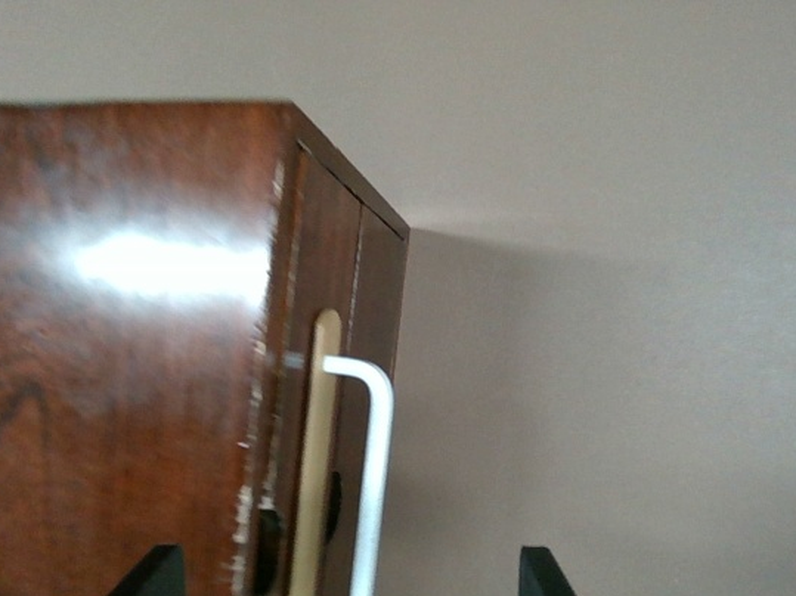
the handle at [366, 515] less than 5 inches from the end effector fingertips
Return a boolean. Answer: true
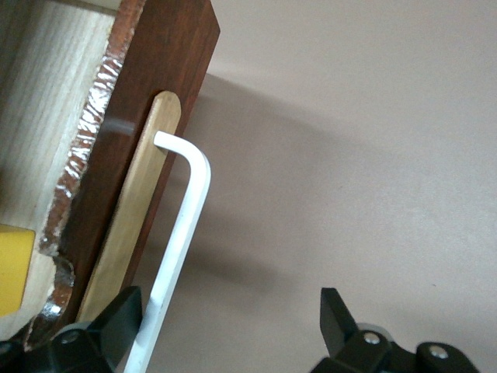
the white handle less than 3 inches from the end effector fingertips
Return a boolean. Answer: true
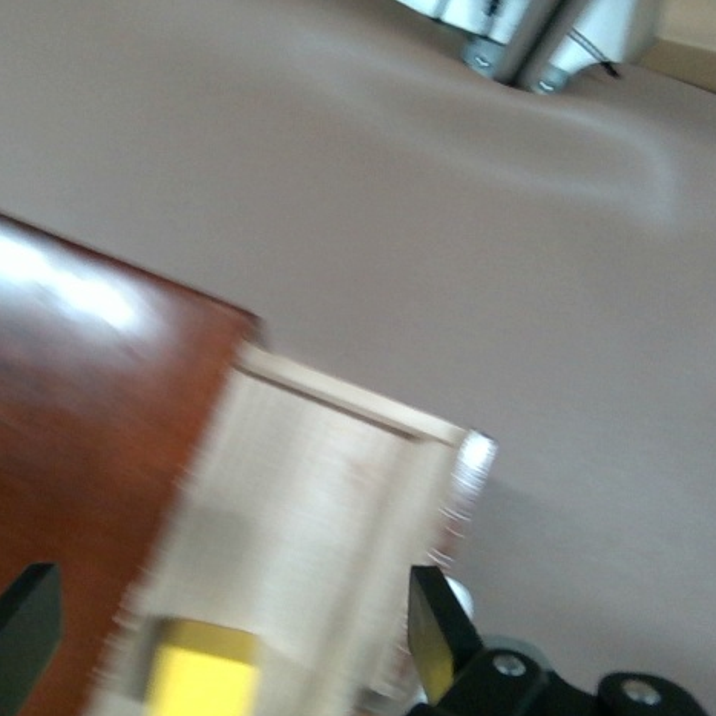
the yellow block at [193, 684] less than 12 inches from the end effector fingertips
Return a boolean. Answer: true
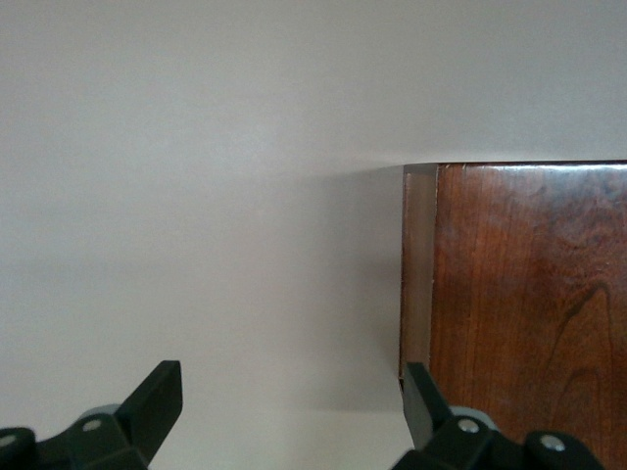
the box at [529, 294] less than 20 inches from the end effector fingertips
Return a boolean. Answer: true
